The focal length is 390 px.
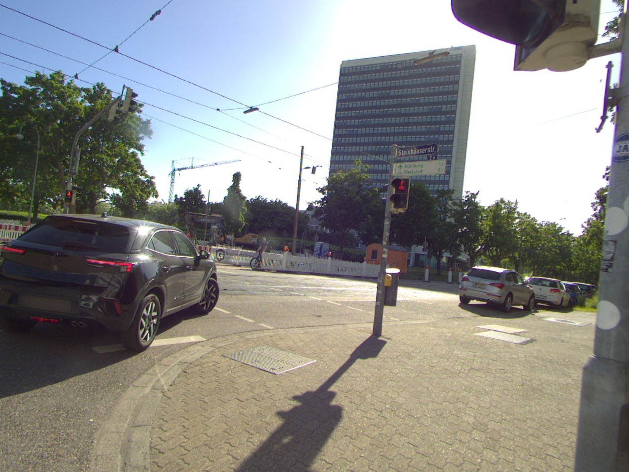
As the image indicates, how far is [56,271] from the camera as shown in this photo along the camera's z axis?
4101mm

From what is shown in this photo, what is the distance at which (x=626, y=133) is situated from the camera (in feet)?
3.96

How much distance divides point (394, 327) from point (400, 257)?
28.2 m

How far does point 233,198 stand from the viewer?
30.8 metres

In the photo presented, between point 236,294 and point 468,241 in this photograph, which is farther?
point 468,241

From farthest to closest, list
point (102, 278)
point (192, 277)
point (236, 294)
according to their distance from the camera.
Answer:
1. point (236, 294)
2. point (192, 277)
3. point (102, 278)

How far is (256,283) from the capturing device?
14140 mm

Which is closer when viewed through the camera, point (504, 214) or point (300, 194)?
point (300, 194)

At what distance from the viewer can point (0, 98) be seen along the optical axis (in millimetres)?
27037

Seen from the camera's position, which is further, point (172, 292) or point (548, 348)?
point (548, 348)

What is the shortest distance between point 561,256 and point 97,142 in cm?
8054

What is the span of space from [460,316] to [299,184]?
25013 mm

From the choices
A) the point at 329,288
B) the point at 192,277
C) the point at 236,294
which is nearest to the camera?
the point at 192,277

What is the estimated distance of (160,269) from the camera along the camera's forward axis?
501 cm

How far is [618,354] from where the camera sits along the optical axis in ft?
26.7

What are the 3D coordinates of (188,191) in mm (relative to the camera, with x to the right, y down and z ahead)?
(-13848, -4657, 42597)

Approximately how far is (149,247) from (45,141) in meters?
33.7

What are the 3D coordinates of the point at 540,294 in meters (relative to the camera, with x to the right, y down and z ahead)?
(11.05, 2.73, 18.91)

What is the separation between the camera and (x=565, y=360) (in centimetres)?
702

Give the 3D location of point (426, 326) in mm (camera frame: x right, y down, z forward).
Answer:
(2752, 2143, 9505)

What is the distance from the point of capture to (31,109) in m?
29.0

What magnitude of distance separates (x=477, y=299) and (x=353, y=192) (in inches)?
834

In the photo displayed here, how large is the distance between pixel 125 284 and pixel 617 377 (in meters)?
7.37
